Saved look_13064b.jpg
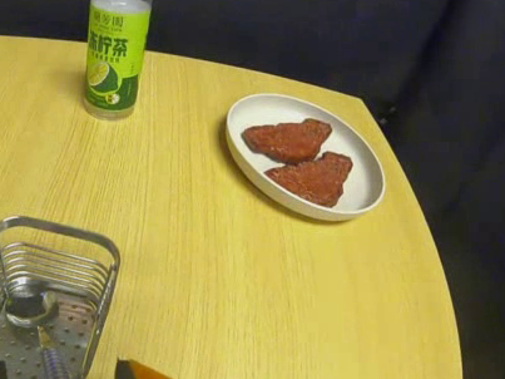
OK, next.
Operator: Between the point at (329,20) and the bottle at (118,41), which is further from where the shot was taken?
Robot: point at (329,20)
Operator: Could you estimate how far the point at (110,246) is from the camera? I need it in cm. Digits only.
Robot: 19.9
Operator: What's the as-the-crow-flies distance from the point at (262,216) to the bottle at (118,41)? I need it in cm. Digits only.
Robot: 23.3
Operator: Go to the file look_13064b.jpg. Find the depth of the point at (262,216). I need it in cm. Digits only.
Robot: 38.8
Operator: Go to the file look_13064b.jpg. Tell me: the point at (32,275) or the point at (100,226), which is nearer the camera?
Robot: point at (32,275)
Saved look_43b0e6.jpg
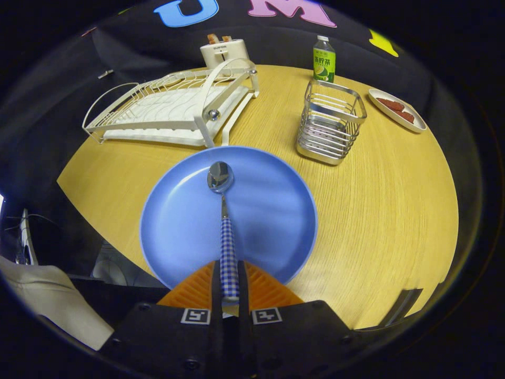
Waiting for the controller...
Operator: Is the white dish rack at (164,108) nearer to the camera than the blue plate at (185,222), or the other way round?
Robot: blue plate
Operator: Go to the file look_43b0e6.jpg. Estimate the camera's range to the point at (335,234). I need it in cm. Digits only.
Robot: 17.4
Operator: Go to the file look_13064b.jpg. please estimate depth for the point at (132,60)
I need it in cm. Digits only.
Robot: 38.4
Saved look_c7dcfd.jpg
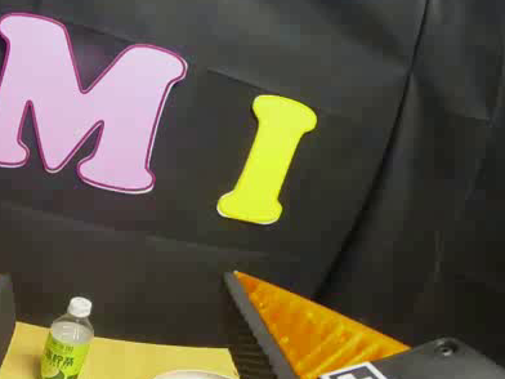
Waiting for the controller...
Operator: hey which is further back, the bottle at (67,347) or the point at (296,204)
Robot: point at (296,204)
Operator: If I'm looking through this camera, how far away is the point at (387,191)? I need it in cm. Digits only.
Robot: 102.1
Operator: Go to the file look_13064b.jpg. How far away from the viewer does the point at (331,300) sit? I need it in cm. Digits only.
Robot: 34.2
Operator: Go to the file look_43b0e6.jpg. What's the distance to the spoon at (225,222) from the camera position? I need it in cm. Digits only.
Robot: 16.7
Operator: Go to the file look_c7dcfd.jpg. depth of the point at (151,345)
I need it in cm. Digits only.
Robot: 74.2
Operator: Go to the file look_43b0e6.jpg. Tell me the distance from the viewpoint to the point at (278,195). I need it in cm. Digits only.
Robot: 19.1
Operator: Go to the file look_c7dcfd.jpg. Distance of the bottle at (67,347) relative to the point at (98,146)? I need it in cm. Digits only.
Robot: 40.3
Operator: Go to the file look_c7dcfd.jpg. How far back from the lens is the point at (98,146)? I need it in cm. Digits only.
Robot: 70.2
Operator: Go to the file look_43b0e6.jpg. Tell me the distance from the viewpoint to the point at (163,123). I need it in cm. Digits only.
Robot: 19.2
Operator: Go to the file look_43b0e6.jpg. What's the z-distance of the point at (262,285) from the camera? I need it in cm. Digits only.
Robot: 9.7
